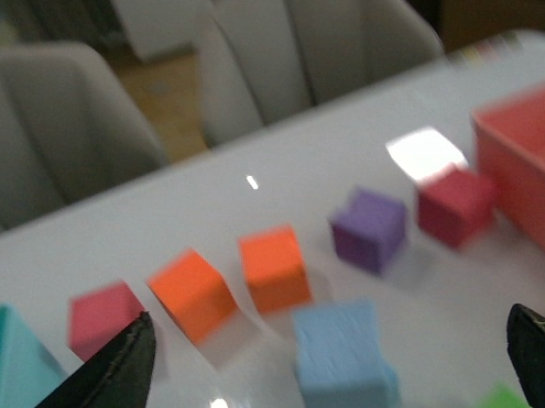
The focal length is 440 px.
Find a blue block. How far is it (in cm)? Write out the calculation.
Pixel: (340, 370)
Opposite edges: (296, 368), (381, 355)
Apparent size = sqrt((381 - 296)^2 + (368 - 355)^2) = 86 px
Physical size ≈ 5.6 cm
Distance = focal length * physical size / apparent size = 440 * 5.6 / 86 = 28.7 cm
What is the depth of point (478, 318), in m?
0.41
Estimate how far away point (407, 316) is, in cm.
43.1
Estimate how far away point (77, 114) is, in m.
0.79
